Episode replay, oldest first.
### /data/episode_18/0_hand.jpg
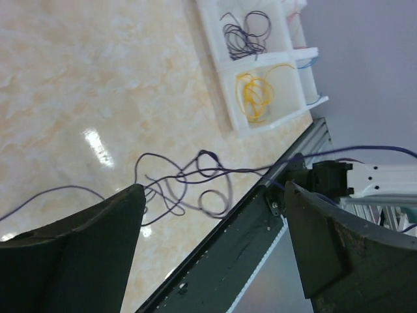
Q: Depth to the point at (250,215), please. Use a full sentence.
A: Seen from the camera, the point at (250,215) lies at a depth of 50.8 cm.
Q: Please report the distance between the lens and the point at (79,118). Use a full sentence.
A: The camera is separated from the point at (79,118) by 30.4 cm.
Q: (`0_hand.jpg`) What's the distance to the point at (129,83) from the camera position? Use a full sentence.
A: Measured from the camera, the point at (129,83) is 35.3 cm away.
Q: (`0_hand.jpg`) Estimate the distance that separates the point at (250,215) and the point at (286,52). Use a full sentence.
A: As the crow flies, the point at (250,215) to the point at (286,52) is 33.7 cm.
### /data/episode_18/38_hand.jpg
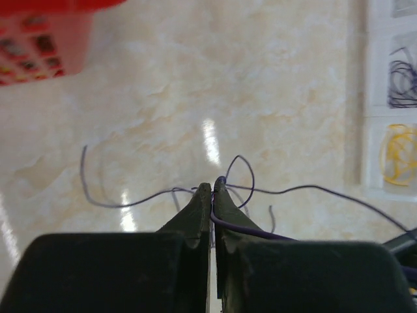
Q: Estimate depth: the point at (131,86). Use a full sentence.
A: From the viewpoint of this photo, the point at (131,86) is 27.5 cm away.
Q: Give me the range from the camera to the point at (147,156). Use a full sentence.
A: In this image, the depth of the point at (147,156) is roughly 28.8 cm.
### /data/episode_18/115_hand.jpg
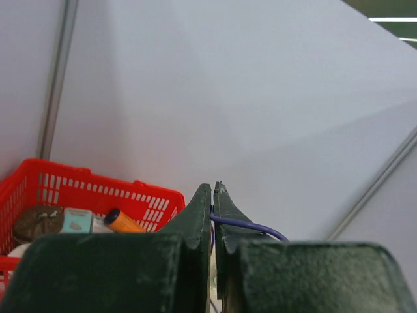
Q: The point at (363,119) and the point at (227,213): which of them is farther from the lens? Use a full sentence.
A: Of the point at (363,119) and the point at (227,213), the more remote from the camera is the point at (363,119).
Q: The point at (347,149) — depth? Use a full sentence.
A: Measured from the camera, the point at (347,149) is 96.2 cm away.
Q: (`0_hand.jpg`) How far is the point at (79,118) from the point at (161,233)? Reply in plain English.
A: Straight-line distance, the point at (79,118) to the point at (161,233): 19.0 cm.
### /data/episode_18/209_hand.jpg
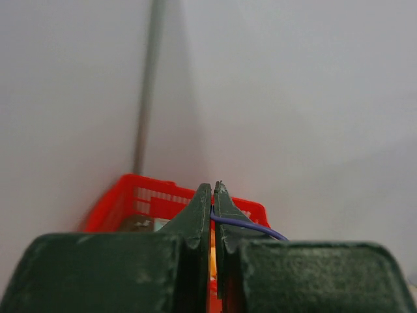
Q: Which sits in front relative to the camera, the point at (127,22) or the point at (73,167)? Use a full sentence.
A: Out of the point at (127,22) and the point at (73,167), closest to the camera is the point at (73,167).
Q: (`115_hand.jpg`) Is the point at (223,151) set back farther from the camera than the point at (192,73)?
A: yep
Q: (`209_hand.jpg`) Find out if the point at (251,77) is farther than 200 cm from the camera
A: nope
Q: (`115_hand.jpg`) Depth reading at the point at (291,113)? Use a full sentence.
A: Along the camera's viewing axis, the point at (291,113) is 85.8 cm out.
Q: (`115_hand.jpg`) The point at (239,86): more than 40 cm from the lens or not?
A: yep
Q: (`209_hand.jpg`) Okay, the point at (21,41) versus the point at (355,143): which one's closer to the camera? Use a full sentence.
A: Of the point at (21,41) and the point at (355,143), the shallower in depth is the point at (21,41).
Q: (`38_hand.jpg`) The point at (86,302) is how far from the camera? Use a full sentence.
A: From the lens, the point at (86,302) is about 2.9 cm away.
